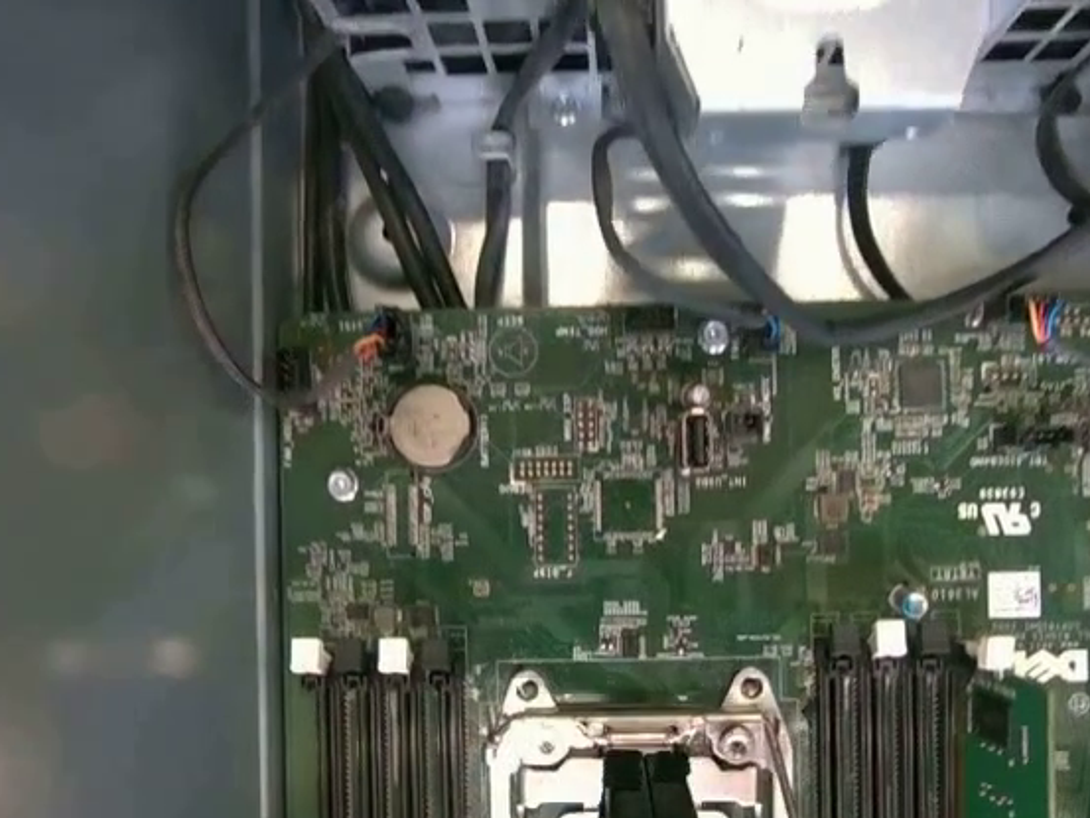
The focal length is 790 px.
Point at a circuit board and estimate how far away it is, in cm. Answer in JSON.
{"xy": [635, 503], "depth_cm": 19.6}
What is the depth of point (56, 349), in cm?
12.0
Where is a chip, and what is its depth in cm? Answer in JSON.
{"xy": [919, 375], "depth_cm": 19.5}
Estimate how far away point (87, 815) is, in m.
0.127
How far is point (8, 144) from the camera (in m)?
0.111
